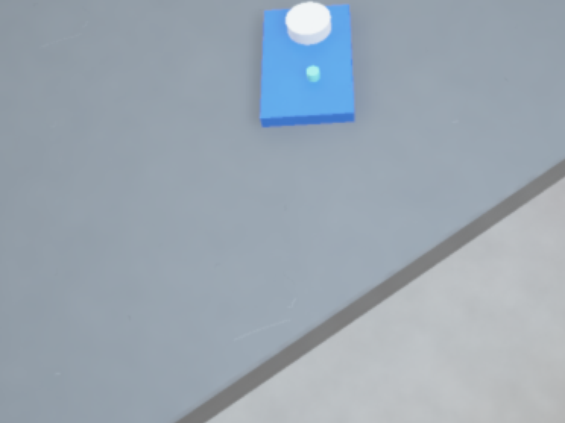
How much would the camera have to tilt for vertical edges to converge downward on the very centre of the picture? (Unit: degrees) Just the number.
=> 32
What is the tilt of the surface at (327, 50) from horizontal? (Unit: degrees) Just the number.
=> 0
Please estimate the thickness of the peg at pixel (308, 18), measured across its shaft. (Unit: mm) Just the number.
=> 32
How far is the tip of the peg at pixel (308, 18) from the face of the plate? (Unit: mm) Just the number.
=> 11
